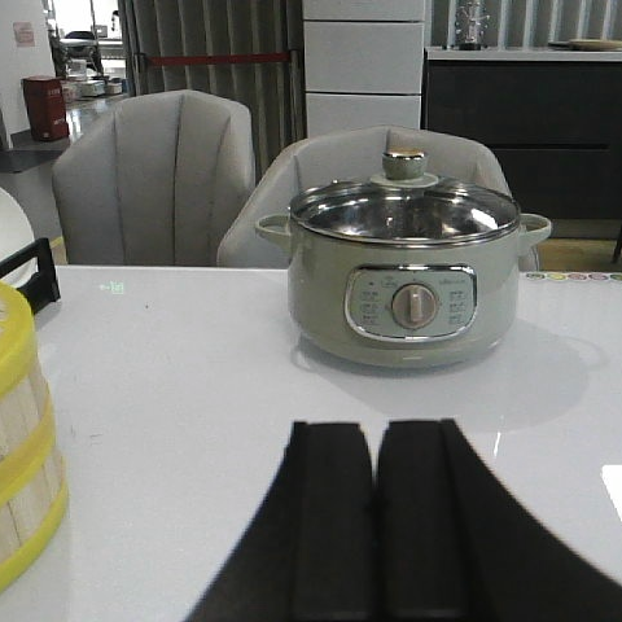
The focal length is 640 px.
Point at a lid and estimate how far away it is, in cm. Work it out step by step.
Position in the image: (445, 213)
Opposite edges: (292, 217), (517, 209)
Apparent span = √((517 − 292)² + (217 − 209)²) = 225 px
Actual span ≈ 22.6 cm
Depth = focal length × actual span ÷ apparent span = 640 × 22.6 ÷ 225 = 64.3 cm
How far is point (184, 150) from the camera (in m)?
1.55
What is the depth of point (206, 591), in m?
0.07
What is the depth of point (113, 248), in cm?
154.4
